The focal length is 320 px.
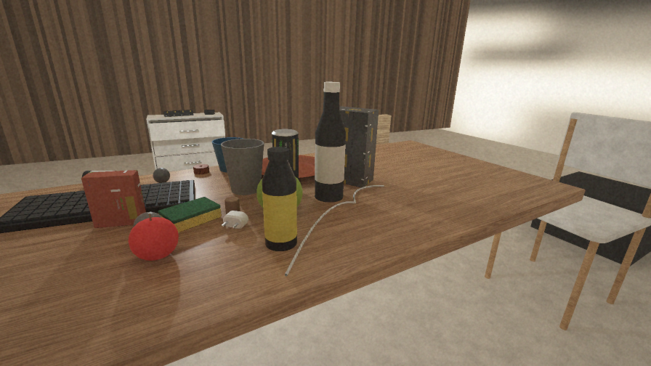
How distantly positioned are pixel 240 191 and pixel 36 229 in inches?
13.09

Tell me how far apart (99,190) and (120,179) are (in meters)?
0.037

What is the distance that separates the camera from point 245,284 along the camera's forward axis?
399mm

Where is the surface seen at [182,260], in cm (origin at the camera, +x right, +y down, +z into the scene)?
(-20.2, 10.9, 44.4)

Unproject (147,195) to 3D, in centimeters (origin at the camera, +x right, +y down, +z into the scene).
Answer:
(-34.8, 2.5, 61.9)

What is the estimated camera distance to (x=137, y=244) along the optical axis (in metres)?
0.413

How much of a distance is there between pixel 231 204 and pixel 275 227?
14.3cm

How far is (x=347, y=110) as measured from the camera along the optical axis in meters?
0.695

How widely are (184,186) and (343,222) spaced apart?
35.0 cm

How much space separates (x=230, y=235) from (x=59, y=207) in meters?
0.321

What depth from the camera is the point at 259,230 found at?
52.8 centimetres

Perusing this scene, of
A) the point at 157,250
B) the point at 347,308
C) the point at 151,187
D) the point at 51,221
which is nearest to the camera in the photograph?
the point at 157,250

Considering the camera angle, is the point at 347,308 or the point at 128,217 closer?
the point at 128,217

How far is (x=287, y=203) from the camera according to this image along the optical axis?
448 mm

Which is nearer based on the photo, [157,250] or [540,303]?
[157,250]

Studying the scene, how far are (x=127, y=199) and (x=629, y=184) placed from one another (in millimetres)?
2817

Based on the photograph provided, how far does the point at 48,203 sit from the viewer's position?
56.9 cm

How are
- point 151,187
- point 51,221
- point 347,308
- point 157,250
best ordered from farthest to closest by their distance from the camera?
point 347,308 → point 151,187 → point 51,221 → point 157,250

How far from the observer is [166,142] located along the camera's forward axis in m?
2.279

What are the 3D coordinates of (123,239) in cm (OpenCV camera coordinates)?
(-31.4, 8.8, 49.3)

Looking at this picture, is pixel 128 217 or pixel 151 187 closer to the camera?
pixel 128 217

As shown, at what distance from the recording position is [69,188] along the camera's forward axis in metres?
0.682

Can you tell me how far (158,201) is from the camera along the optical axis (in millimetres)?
587
